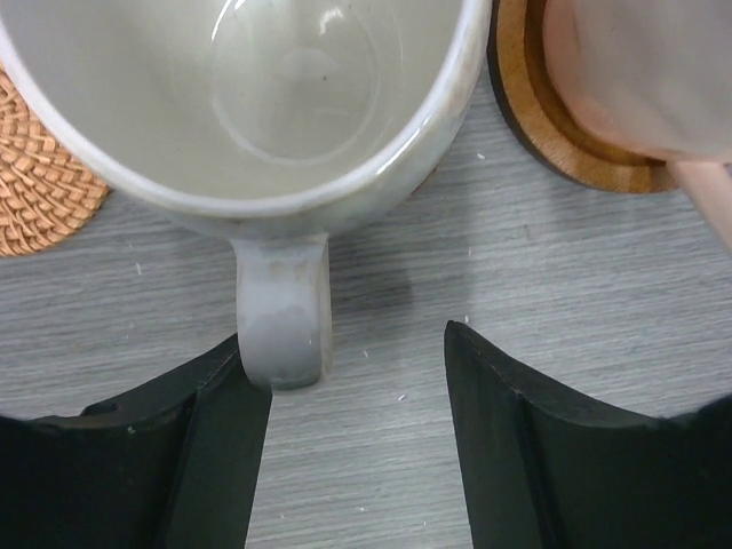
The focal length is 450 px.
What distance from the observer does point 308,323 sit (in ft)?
0.284

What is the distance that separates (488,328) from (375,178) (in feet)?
0.406

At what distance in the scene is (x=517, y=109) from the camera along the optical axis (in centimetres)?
15.1

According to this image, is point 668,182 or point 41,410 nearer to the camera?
point 668,182

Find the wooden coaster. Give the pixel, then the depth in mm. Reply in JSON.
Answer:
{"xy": [538, 127], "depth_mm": 153}

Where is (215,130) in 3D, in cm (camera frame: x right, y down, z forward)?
(-4.9, -4.7, 14.4)

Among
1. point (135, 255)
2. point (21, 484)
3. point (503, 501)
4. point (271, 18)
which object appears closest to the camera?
point (21, 484)

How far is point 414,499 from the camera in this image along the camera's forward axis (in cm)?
19.7

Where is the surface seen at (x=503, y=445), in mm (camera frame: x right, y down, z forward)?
(26, 32, 85)

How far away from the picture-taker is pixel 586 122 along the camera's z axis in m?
0.142

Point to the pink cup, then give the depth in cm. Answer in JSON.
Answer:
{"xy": [641, 69], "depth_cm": 9.9}

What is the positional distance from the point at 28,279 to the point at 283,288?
5.67 inches

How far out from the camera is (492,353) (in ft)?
0.358

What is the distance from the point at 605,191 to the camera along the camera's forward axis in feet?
0.554

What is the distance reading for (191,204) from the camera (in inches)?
2.80

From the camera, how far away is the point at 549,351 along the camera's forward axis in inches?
7.21

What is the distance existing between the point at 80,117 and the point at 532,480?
9.5cm

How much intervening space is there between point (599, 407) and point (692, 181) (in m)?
0.098

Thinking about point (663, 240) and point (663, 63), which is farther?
point (663, 240)
